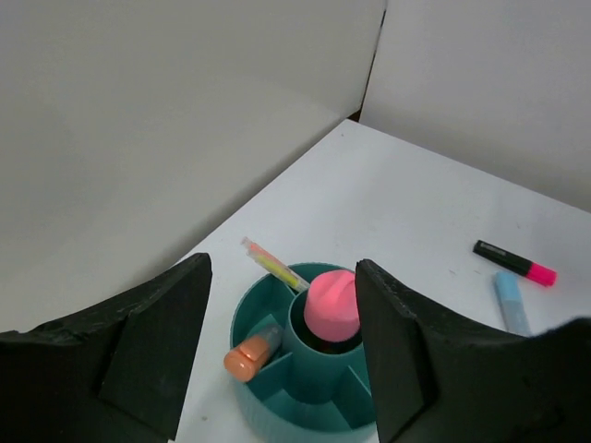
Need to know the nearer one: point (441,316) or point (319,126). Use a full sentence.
Of point (441,316) and point (319,126), the camera is closer to point (441,316).
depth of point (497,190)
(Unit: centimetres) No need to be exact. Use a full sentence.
Relative to the camera, point (497,190) sits at a depth of 64cm.
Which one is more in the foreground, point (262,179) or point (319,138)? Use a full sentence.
Of point (262,179) and point (319,138), nearest the camera position is point (262,179).
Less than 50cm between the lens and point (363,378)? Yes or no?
yes
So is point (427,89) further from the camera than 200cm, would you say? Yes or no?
no
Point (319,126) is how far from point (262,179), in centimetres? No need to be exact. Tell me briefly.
Straight-line distance, point (262,179) to point (319,126): 17cm.
